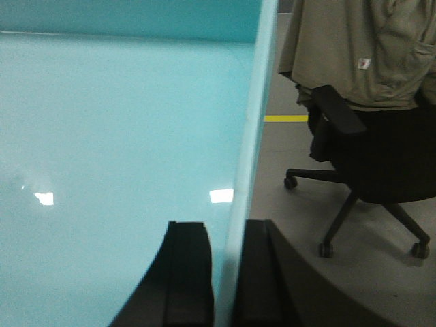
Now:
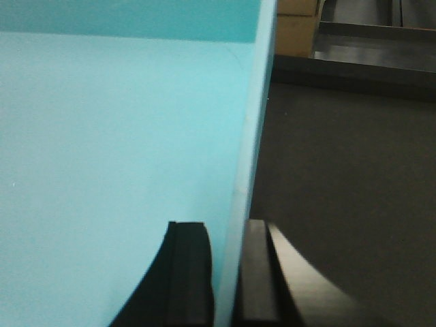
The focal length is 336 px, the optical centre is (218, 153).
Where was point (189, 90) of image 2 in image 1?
[201, 78]
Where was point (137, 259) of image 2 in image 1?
[154, 235]
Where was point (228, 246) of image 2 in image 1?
moved
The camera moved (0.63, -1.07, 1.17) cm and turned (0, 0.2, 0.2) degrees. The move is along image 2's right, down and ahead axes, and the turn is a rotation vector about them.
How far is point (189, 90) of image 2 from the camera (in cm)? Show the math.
Same point in image 1: (201, 78)
Lens distortion: small
Corrected for the turn = (201, 78) rotated by (0, -0.2, -0.2) degrees = (200, 78)
Shift in y = 78 - 90 = -12 px
Pixels from centre = 78 - 153 = -75 px
Depth = (focal length * move down - pixels from centre * move ahead) / shift = (336 * (-1.07) - (-75) * 1.17) / (-12) = (-359.52 - (-87.75)) / (-12) = -271.77 / (-12) = 22.6 cm
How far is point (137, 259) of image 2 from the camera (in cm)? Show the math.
Same point in image 1: (154, 235)
Lens distortion: small
Corrected for the turn = (154, 235) rotated by (0, -0.2, -0.2) degrees = (153, 235)
Shift in y = 235 - 259 = -24 px
Pixels from centre = 235 - 153 = 82 px
Depth = (focal length * move down - pixels from centre * move ahead) / shift = (336 * (-1.07) - 82 * 1.17) / (-24) = (-359.52 - 95.94) / (-24) = -455.46 / (-24) = 19.0 cm
